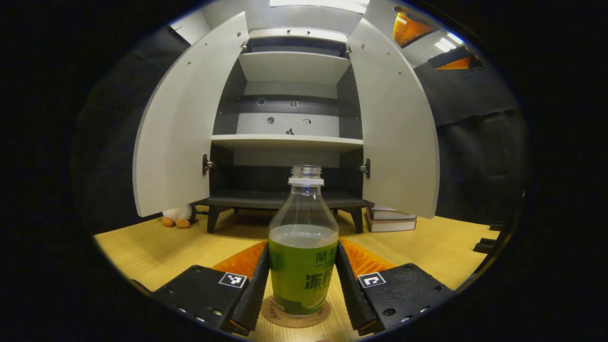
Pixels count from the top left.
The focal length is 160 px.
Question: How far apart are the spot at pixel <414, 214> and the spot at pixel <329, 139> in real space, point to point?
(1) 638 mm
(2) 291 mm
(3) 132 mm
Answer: (2)

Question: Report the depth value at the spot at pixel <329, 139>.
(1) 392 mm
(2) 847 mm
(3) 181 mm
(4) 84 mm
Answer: (1)

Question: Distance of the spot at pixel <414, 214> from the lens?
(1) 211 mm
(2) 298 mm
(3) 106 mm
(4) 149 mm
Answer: (1)

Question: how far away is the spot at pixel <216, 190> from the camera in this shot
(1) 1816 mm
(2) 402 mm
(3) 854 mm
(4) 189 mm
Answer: (2)

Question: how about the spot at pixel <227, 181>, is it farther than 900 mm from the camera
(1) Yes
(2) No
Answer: (2)

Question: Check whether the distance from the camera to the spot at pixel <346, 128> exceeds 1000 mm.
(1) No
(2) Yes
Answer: (1)

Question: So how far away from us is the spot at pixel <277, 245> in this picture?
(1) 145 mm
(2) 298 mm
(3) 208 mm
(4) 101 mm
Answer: (4)

